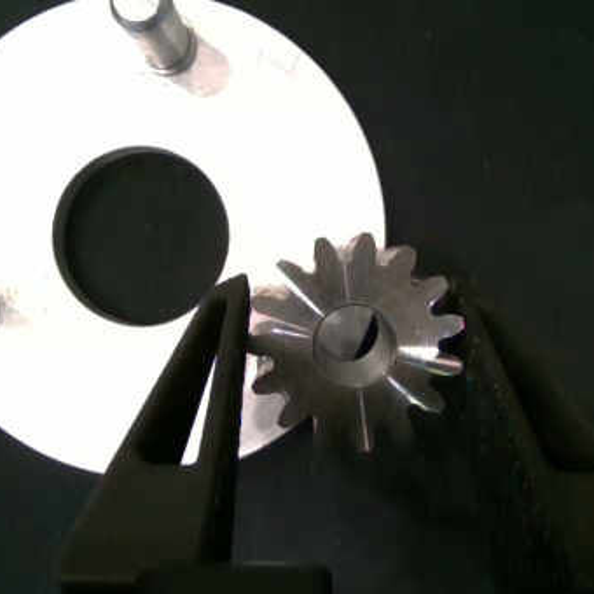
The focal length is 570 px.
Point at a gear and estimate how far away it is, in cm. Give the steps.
Location: (320, 346)
Edges: (352, 437), (360, 234)
Size in pixels = √((360 - 352)² + (437 - 234)²) = 203 px
True size ≈ 4.4 cm
Depth = focal length × true size / size in pixels = 570 × 4.4 / 203 = 12.4 cm
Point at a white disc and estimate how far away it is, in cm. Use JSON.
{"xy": [60, 102], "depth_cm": 15.9}
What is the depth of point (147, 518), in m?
0.070
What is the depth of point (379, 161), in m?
0.164
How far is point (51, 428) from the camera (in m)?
0.162
